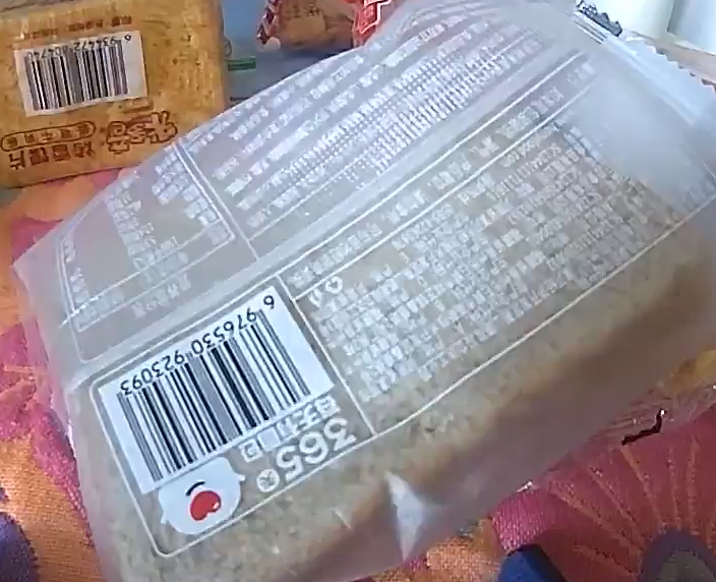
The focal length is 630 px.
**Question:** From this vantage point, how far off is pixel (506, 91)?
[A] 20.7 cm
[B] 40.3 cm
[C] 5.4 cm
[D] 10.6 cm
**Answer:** [D]

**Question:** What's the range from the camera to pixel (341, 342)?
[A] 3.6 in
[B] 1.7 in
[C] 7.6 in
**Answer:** [A]

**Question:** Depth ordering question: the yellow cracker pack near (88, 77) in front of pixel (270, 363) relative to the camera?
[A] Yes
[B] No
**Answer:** [B]

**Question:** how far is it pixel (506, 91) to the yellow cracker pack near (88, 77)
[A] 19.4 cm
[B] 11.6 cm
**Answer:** [B]

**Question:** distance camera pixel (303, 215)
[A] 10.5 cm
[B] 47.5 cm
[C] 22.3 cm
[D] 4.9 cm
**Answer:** [A]

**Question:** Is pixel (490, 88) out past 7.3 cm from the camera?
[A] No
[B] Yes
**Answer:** [B]

